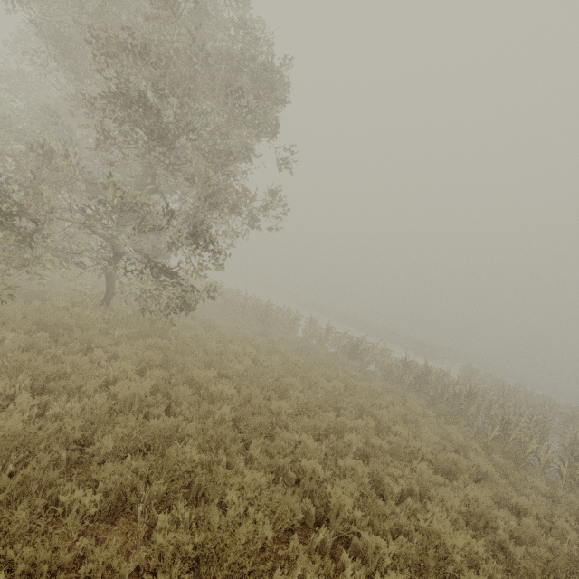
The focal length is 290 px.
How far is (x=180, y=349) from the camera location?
938cm

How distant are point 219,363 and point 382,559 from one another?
6.56 meters

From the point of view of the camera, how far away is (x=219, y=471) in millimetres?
4438

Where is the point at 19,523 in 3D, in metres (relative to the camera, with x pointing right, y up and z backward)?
(-2.70, -2.34, -2.89)

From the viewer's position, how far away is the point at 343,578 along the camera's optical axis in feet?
12.6

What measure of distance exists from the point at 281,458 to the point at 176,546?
279 cm

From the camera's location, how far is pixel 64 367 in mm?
6215

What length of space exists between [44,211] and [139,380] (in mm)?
4841

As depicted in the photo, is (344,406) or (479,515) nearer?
(479,515)

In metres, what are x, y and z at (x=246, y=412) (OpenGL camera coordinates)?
(-0.97, -2.79, -6.55)

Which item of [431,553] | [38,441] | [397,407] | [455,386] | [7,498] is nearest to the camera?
[7,498]

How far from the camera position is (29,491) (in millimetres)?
3299

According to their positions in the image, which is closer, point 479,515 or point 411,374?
point 479,515

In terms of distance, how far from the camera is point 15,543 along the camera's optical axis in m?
2.89

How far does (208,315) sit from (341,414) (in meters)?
9.24

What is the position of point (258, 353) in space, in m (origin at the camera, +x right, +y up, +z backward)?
(-1.31, -2.68, -12.15)

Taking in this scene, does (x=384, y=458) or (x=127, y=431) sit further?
(x=384, y=458)

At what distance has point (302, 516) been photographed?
444cm

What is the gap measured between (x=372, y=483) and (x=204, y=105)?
1015cm

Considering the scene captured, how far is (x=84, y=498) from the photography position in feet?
11.4

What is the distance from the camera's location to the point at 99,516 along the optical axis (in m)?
3.74

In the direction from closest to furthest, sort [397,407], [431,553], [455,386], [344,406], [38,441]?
[38,441]
[431,553]
[344,406]
[397,407]
[455,386]
